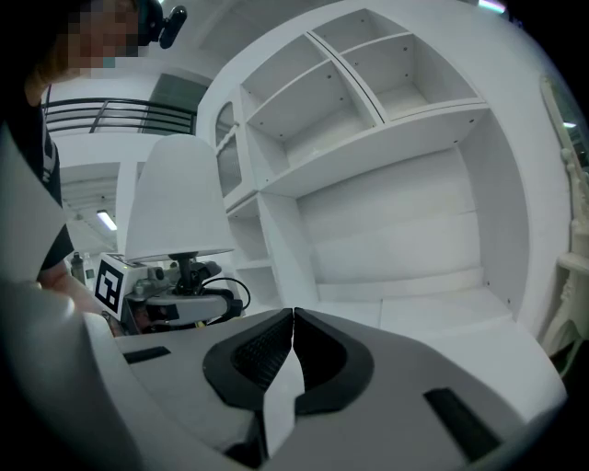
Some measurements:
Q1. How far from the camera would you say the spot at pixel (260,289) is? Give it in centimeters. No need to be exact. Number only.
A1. 69

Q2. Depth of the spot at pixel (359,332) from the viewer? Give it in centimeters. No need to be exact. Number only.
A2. 7

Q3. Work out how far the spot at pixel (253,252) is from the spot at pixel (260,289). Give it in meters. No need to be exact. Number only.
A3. 0.20

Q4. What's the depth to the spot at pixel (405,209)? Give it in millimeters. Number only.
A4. 404

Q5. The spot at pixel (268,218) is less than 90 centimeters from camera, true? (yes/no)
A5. yes

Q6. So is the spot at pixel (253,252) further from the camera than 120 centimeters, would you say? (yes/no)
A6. no

